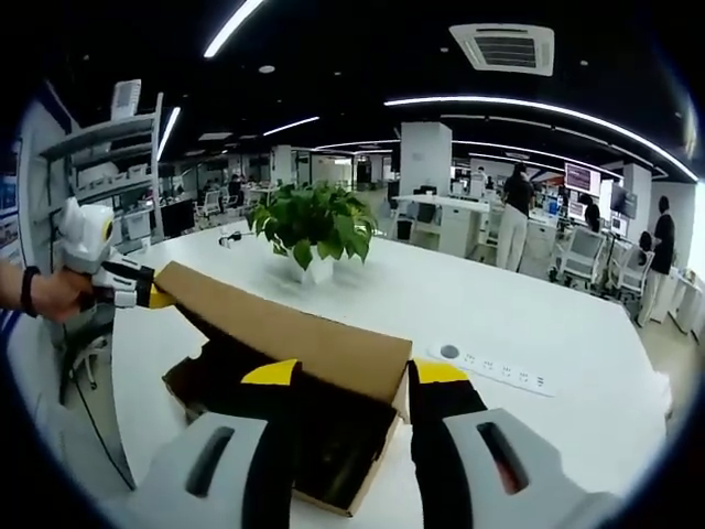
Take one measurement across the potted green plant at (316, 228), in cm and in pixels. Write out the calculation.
True span ≈ 25.7 cm
Edges: (286, 255), (353, 195)
Span in pixels = √((353 - 286)² + (255 - 195)²) = 90 px
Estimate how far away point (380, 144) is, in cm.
536.7
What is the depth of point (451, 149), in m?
5.01
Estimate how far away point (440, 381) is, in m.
0.08
